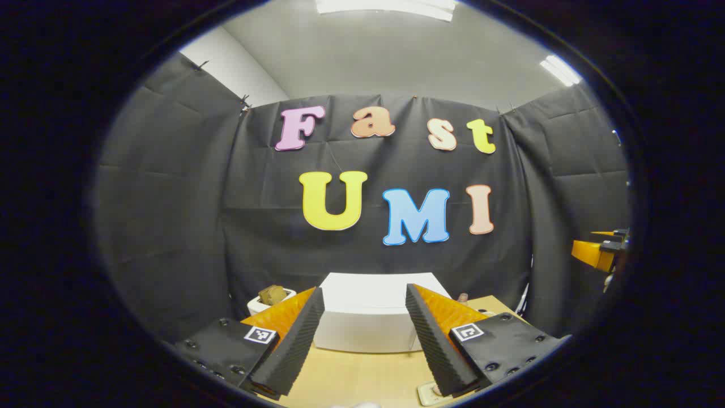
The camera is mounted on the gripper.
Along the optical axis, the point at column 266, row 123 is offset behind the point at column 401, row 310 by 523 millimetres.
Along the optical axis, the point at column 459, row 225 is offset behind the point at column 327, row 286 by 298 millimetres.
distance from the point at column 401, row 313 to the point at column 370, row 265 is roughly 442 millimetres
The distance between the lens and the point at column 401, row 313 is 423 millimetres.
Measured from the camera, the point at column 283, row 132 is 951 millimetres away.
The point at column 370, row 265 is at a depth of 859 millimetres.
Going straight from the point at column 459, row 225 to the point at column 327, row 286 covers 751 millimetres.
